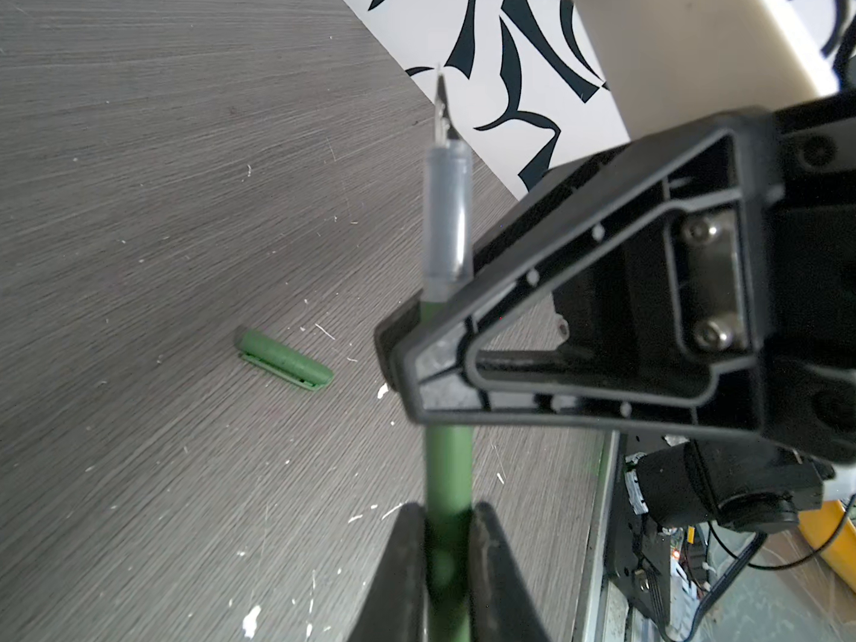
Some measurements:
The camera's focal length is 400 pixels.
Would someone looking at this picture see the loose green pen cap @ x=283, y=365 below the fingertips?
no
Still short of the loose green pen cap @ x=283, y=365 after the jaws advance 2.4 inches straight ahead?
yes
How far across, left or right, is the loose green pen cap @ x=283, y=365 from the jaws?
left: 0.098 meters
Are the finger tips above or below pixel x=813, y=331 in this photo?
below
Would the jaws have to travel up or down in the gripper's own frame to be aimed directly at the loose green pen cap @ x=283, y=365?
down
